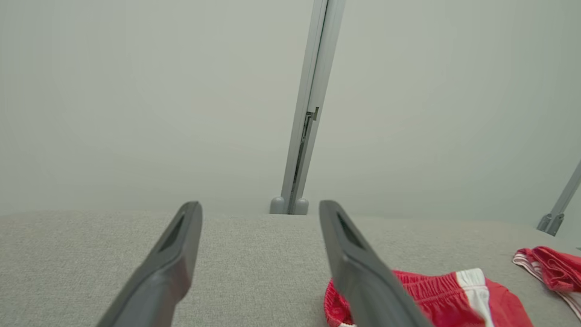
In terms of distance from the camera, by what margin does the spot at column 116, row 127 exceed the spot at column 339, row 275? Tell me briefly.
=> Estimated 61.1cm.
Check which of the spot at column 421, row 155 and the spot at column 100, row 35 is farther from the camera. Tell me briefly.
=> The farther one is the spot at column 421, row 155.
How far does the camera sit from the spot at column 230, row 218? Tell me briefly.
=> The spot at column 230, row 218 sits about 47.1cm away.
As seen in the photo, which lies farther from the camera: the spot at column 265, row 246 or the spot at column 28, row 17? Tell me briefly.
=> The spot at column 28, row 17, by depth.
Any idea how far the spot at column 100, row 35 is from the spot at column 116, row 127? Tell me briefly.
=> Roughly 20.3cm in a straight line.
